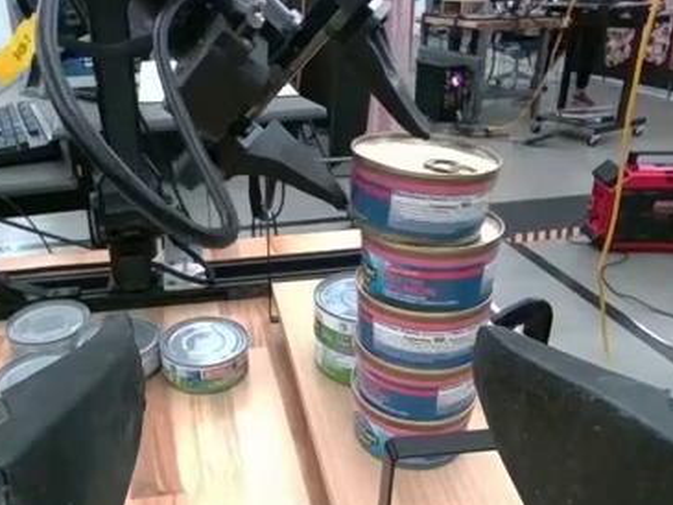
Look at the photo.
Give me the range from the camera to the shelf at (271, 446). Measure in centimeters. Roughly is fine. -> 49cm.
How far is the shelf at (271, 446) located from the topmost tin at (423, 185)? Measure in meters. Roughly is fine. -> 0.27m.
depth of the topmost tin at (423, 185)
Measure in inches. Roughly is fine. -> 13in.
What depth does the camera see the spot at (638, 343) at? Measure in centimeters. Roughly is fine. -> 220cm.
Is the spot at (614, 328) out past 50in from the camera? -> Yes.
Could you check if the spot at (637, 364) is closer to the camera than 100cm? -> No.
